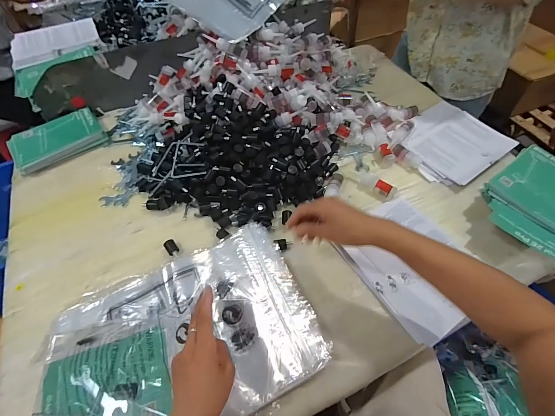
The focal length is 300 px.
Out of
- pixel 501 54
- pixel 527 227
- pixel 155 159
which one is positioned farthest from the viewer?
pixel 501 54

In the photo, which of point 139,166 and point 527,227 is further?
point 139,166

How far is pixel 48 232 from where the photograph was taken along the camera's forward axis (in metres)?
0.597

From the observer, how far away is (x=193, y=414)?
0.332m

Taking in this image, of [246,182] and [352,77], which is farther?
[352,77]

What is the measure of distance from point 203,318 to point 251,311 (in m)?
0.104

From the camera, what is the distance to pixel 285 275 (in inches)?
19.30

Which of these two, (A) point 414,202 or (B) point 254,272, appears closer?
(B) point 254,272

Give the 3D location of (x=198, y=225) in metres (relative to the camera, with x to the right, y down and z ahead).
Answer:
(-0.150, 0.032, 0.582)

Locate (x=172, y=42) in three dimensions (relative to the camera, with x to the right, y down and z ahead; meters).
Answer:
(-0.264, -0.420, 0.767)

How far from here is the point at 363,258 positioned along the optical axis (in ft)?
1.696

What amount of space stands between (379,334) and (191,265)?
0.323 m

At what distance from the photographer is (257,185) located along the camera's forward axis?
0.595 meters

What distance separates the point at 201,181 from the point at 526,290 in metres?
0.515

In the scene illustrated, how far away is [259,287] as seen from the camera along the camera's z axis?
483mm

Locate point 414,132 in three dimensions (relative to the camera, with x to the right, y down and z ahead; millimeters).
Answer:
(320, -175, 687)

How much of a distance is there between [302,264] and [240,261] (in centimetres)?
10.7

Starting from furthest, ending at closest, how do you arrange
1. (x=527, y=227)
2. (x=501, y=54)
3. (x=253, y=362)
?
1. (x=501, y=54)
2. (x=527, y=227)
3. (x=253, y=362)

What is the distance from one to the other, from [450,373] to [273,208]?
645mm

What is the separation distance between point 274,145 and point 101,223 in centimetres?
37.1

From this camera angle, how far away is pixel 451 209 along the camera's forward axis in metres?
0.579

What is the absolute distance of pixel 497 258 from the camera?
534 millimetres

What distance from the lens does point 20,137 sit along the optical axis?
0.709 meters
